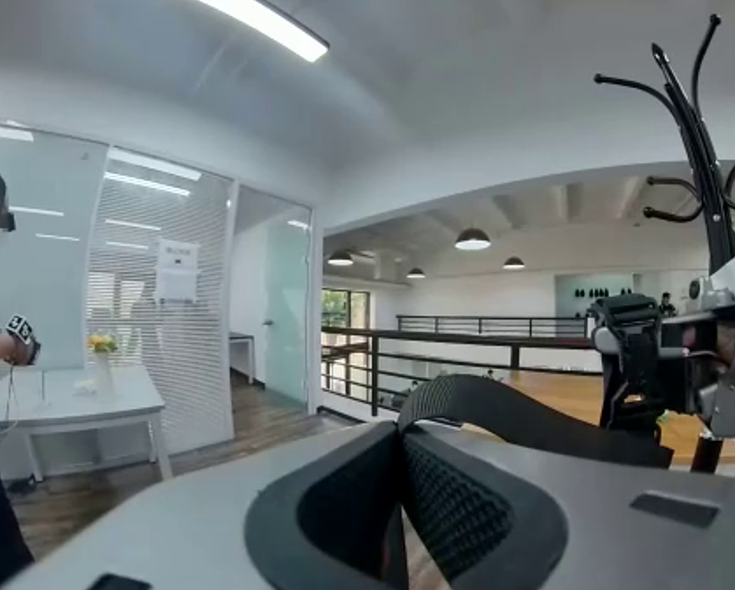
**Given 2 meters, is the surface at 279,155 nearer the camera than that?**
No

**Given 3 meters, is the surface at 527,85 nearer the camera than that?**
Yes

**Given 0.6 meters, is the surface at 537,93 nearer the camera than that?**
No

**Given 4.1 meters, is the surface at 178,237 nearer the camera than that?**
Yes

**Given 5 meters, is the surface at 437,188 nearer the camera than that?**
Yes

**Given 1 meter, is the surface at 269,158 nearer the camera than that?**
No

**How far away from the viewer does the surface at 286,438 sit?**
~2.37 meters

